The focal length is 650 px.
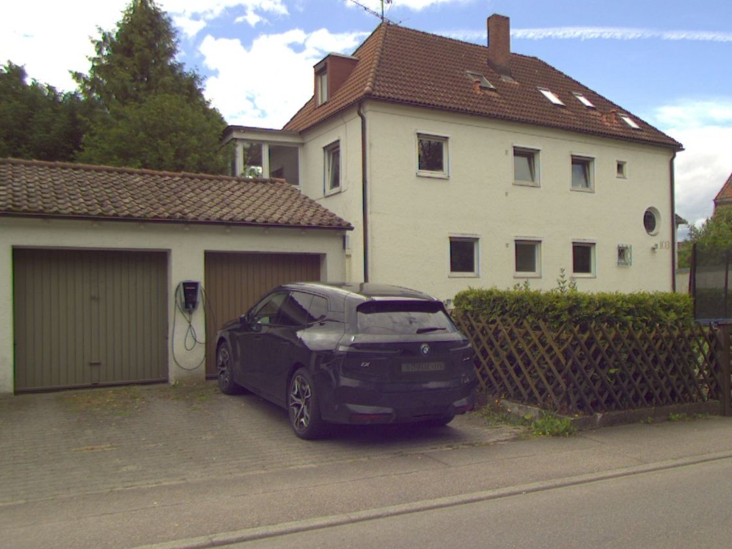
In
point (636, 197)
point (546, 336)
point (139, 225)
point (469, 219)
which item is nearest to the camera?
point (546, 336)

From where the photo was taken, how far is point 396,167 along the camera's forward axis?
18.5 meters

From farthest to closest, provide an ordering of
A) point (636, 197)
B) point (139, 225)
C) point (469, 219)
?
1. point (636, 197)
2. point (469, 219)
3. point (139, 225)

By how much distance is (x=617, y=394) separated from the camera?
8.26m

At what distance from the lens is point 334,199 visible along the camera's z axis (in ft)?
64.5

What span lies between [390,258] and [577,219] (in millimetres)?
7592

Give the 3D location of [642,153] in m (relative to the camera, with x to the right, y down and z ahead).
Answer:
(10.17, -4.28, 23.77)

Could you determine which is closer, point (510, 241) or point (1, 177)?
point (1, 177)

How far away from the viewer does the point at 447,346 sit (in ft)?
23.2

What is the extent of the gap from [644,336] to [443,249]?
1101 cm

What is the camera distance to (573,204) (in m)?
21.9

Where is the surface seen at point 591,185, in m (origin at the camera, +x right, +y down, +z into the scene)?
(7.83, -2.98, 22.40)

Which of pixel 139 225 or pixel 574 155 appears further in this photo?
pixel 574 155

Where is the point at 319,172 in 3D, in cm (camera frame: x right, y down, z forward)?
(-144, -309, 2056)

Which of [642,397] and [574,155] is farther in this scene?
[574,155]

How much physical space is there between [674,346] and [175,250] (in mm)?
7659

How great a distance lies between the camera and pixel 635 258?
23391mm

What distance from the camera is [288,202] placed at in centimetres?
1273

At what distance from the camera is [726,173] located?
137 feet

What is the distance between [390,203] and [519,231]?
188 inches

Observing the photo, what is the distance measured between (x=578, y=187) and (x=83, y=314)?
17.0m

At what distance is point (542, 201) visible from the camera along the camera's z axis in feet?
69.7

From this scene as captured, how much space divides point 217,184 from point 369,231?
226 inches
